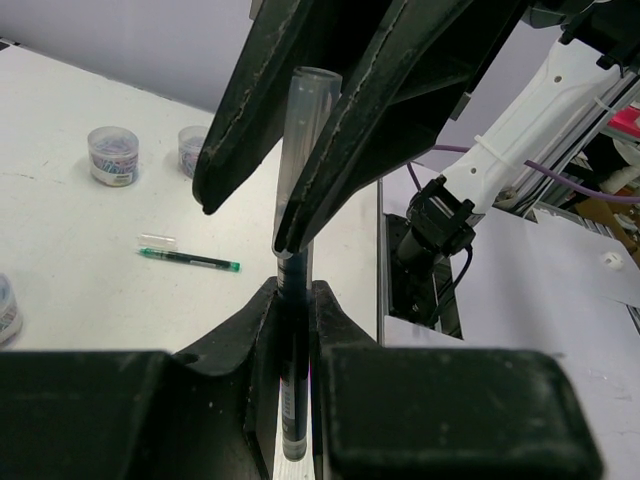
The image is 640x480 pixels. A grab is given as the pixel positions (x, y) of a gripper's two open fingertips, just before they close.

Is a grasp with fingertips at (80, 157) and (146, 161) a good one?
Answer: Yes

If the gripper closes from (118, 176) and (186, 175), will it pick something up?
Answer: No

